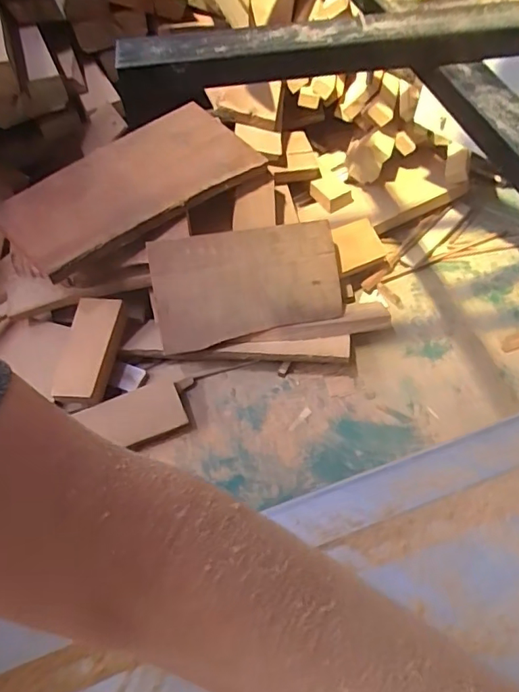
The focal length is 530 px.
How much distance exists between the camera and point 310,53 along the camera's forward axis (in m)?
0.621

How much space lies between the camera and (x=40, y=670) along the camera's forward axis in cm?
31.5

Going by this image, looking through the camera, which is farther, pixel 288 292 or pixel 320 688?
pixel 288 292

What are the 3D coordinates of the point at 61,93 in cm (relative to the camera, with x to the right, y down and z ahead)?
(-47.9, -61.1, 128.3)

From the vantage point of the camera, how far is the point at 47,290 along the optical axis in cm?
132.9

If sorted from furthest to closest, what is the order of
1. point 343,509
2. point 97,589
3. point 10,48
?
point 10,48 → point 343,509 → point 97,589

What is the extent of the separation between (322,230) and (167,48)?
633mm

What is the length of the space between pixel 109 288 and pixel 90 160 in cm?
30.3

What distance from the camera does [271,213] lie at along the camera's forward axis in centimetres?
139.0

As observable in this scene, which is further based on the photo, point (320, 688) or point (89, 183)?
point (89, 183)

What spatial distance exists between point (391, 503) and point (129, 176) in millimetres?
1046

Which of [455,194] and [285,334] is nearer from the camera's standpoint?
[285,334]

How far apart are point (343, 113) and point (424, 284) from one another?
506 millimetres

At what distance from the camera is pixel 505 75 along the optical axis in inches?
39.23

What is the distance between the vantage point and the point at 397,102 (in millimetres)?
1354

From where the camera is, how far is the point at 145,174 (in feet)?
3.950

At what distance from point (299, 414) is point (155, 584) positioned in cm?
107.5

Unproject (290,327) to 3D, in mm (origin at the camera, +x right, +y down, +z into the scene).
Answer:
(76, -45, 1276)

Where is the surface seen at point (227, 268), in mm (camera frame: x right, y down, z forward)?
(-75, -181, 1241)

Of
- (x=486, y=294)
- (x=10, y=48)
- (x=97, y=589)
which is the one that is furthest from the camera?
(x=10, y=48)

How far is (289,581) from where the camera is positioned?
8.47 inches

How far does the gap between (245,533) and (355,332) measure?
1.100 meters

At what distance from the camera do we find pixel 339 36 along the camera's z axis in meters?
0.609
